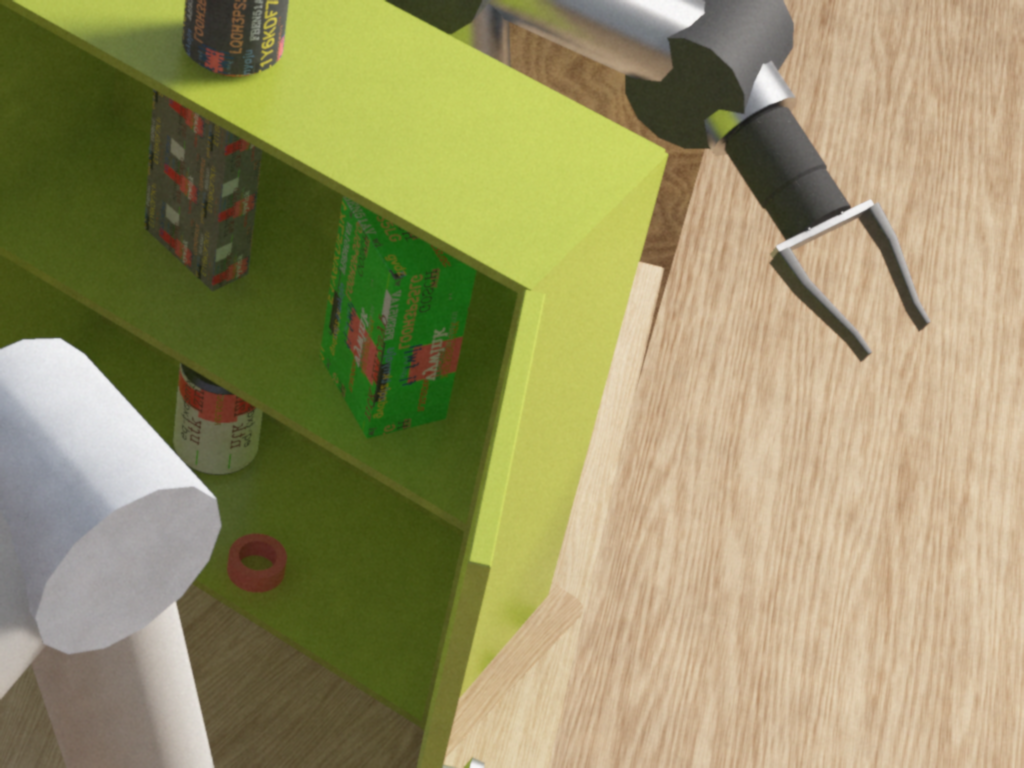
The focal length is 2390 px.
Question: How do pixel (217, 718) and pixel (22, 517) compare, which is closer to the camera? Answer in a sentence.
Answer: I'd say pixel (22, 517).

Question: Now find how far pixel (720, 199) is from the box at (393, 322). Tell me briefly.
Answer: 6.9 feet or so.

Question: From this vantage point, how far off is pixel (720, 199)? Answer in a sentence.
Answer: Pixel (720, 199) sits about 12.3 feet away.

Question: Please tell me the depth of the box at (393, 322) as seen from the camera. Answer in a sentence.
Answer: Its depth is about 5.6 feet.

Question: Compared with pixel (596, 298), is pixel (320, 570) closer to the camera?
Answer: No

